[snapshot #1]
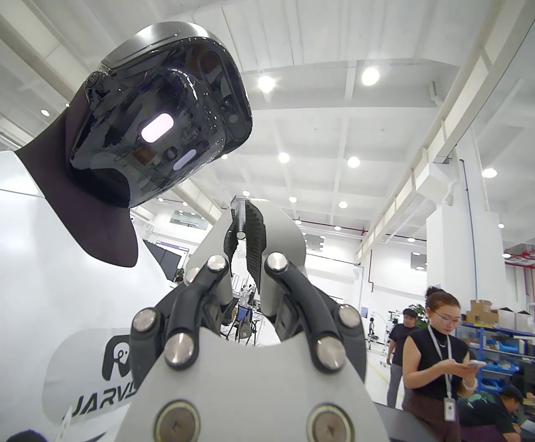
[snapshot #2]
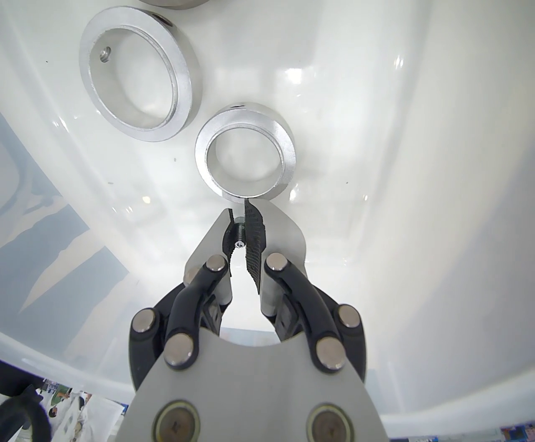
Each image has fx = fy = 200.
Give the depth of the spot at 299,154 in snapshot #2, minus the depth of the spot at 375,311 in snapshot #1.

-6.08 m

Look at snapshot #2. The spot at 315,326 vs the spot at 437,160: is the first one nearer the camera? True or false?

true

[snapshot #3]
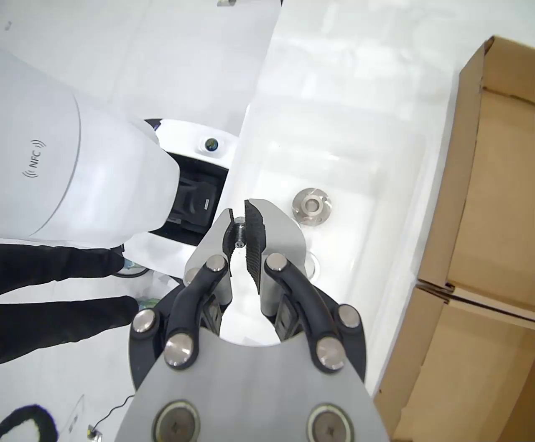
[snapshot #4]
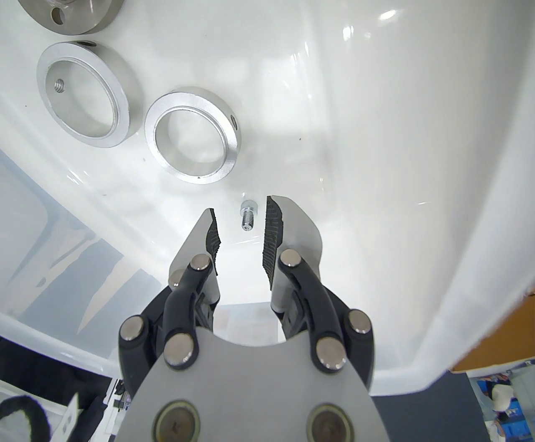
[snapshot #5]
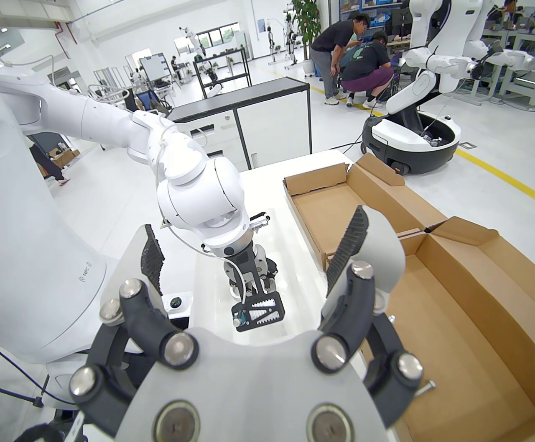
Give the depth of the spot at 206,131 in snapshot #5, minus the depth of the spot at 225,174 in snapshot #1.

-4.82 m

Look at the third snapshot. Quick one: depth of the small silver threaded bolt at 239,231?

0.12 m

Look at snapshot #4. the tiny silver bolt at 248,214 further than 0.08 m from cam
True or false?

true

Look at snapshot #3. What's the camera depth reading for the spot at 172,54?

1.14 m

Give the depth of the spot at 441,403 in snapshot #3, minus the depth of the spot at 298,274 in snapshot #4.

0.15 m

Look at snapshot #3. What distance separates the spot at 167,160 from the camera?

0.35 m

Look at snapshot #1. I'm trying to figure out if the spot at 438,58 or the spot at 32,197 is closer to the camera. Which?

the spot at 32,197

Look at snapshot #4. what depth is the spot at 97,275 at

0.21 m

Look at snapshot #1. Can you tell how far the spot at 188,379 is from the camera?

0.05 m

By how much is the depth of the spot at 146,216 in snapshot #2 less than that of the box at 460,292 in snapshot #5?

0.18 m

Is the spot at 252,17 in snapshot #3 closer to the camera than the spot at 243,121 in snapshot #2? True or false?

false

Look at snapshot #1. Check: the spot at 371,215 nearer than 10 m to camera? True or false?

true

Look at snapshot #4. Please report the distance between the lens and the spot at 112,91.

0.09 m

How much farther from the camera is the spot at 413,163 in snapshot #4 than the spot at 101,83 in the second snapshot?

0.03 m

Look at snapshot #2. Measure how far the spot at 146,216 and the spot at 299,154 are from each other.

0.12 m

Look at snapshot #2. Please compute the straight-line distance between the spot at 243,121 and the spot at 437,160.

0.10 m

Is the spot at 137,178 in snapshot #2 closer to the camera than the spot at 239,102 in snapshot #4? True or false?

false

